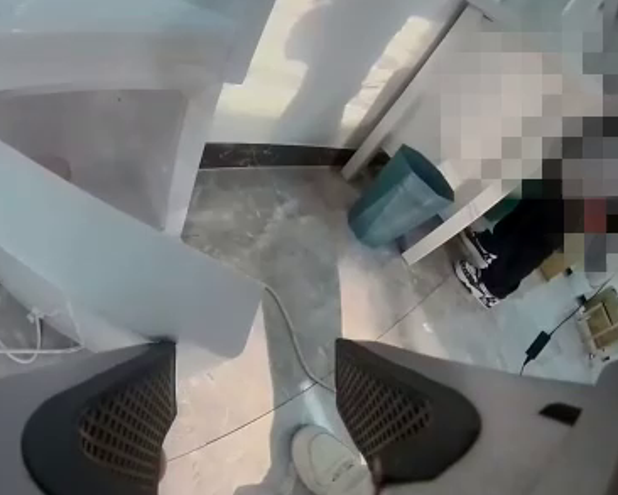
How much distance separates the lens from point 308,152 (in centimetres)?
86.1

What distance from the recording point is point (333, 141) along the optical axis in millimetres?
883

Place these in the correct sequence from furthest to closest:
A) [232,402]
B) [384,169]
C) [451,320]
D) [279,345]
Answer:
[451,320] > [384,169] > [279,345] > [232,402]

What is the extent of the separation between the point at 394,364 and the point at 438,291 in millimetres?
1004

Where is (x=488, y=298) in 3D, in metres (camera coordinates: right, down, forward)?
(0.804, 0.234, 1.058)

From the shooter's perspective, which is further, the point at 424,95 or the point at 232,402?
the point at 424,95

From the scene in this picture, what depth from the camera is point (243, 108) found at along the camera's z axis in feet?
1.83

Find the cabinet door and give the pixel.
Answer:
[68,217]

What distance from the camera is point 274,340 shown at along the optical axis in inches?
20.36

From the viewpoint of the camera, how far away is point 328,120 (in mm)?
764

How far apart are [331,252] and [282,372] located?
14.60 inches

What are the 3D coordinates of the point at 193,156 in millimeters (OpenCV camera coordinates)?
(-155, -124, 305)

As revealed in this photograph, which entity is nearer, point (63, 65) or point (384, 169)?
point (63, 65)

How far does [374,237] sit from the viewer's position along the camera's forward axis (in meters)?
0.82

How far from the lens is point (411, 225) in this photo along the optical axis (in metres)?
0.76

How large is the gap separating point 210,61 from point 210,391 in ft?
1.58

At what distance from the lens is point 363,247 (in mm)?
843

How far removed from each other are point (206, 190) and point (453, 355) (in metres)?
0.95
